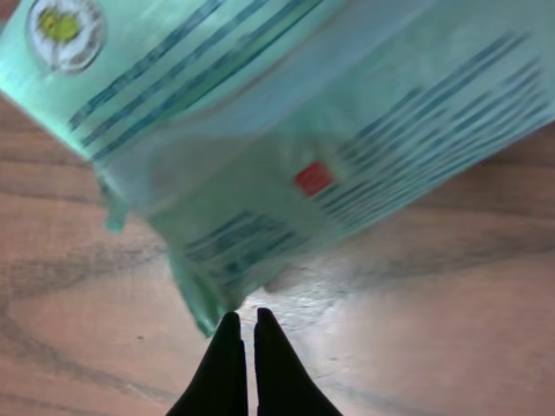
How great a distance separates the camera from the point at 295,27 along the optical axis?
7.4 centimetres

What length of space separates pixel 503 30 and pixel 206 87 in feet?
0.190

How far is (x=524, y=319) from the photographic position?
10.9 centimetres

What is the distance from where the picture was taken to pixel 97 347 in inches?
4.75

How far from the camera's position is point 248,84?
7.7 centimetres

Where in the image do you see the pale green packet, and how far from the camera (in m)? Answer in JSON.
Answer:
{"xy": [311, 128], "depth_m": 0.080}

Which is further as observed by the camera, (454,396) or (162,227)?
(454,396)

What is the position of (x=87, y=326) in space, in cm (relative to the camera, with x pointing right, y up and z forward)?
(-6.3, -3.9, 11.7)

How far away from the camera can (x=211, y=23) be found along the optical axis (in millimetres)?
74

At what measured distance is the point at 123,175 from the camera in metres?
0.087

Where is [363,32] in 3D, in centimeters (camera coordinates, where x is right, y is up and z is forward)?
(1.6, 3.4, 7.3)

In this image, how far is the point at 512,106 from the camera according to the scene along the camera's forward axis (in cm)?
8.1

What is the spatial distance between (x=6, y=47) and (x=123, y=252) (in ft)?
0.191

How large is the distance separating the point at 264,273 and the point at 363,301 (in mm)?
30

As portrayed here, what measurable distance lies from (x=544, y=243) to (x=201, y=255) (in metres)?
0.085

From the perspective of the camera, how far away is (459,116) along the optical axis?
3.15 inches

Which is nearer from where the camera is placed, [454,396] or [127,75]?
[127,75]

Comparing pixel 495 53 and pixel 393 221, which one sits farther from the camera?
pixel 393 221
